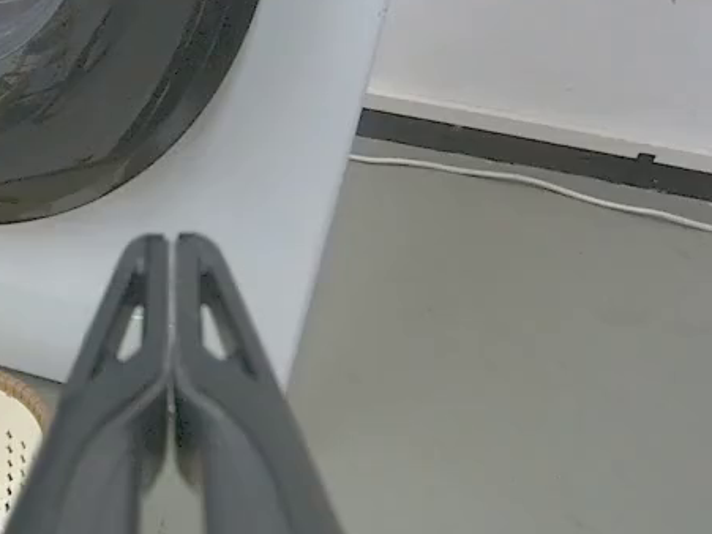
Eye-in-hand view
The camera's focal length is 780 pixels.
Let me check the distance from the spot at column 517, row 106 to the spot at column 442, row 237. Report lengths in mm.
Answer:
208 mm
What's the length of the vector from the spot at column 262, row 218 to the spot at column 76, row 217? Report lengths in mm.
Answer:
135 mm
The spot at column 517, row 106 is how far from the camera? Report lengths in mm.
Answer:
1047 mm
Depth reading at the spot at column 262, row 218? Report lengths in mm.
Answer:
511 mm
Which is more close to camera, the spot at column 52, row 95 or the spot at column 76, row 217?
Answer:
the spot at column 52, row 95
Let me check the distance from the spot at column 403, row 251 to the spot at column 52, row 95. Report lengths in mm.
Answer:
575 mm
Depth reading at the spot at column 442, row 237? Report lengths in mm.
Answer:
974 mm
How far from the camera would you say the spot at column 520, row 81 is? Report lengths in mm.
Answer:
1023 mm
